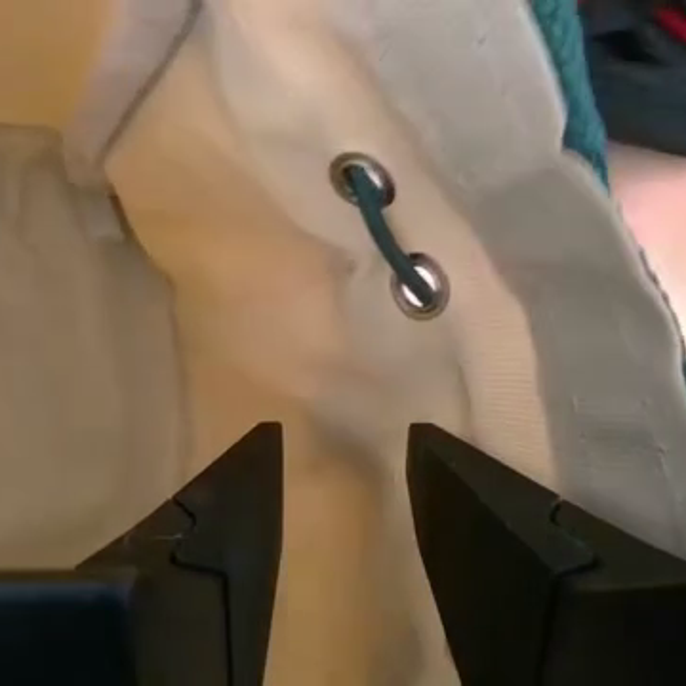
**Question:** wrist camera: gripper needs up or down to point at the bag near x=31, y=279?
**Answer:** up

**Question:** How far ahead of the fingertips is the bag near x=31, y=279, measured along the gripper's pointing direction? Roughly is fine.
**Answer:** 0.09 m

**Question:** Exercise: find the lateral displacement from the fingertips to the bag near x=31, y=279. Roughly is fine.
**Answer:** 0.09 m to the left

